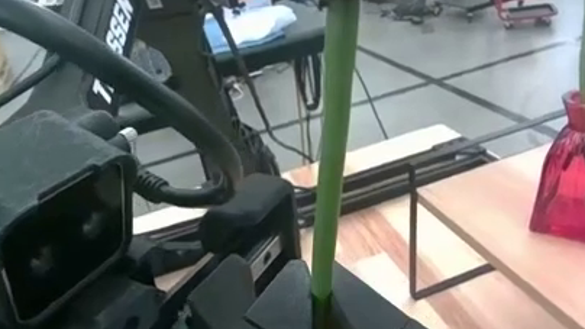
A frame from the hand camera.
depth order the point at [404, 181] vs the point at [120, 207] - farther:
The point at [404, 181].
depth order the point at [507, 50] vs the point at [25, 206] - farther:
The point at [507, 50].
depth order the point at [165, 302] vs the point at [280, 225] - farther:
The point at [280, 225].
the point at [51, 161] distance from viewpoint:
5.1 in.
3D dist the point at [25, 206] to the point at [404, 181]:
26.3 in.
